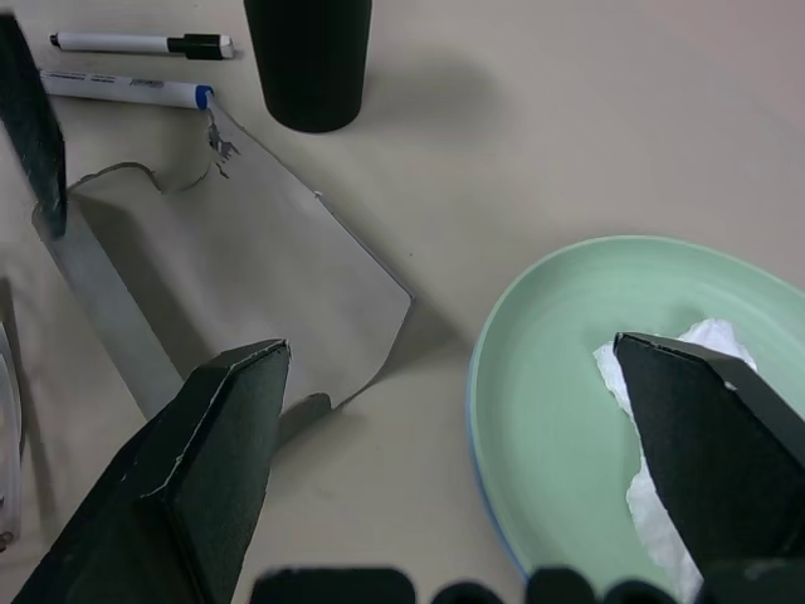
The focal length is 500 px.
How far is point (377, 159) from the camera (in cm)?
27.9
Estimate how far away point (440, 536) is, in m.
0.178
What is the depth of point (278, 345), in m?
0.101
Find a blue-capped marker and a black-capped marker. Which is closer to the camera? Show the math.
Blue-capped marker: at (122, 89), depth ~ 27.2 cm
Black-capped marker: at (141, 45), depth ~ 30.2 cm
Comparison: 27.2 < 30.2
Closer to the camera: blue-capped marker
